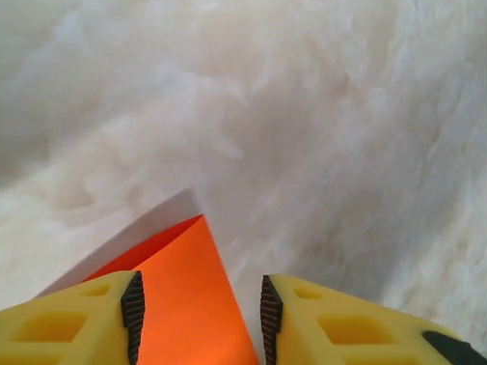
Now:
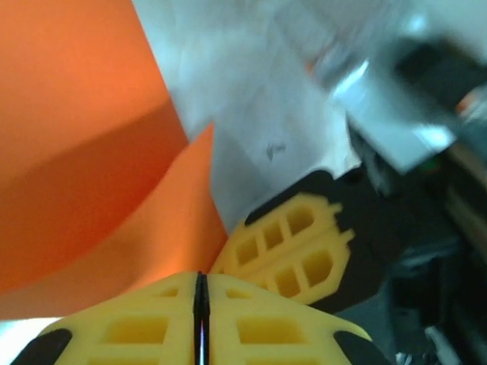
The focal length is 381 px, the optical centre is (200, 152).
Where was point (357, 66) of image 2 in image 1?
out of view
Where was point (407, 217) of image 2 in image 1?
out of view
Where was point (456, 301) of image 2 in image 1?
out of view
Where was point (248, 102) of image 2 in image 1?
hidden
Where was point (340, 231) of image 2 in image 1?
out of view
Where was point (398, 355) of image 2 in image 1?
out of view
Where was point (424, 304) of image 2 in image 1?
out of view
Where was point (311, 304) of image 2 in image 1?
on the gripper
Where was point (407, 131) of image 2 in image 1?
out of view
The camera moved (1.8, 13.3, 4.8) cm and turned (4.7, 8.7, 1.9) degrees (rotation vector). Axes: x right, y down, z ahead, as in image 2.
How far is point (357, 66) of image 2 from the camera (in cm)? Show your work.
Match in image 1: out of view, so can't triangulate
Depth by eye ~ 6.9 cm
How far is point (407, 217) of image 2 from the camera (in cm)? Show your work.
Match in image 1: out of view, so can't triangulate
Depth by eye ~ 10.6 cm
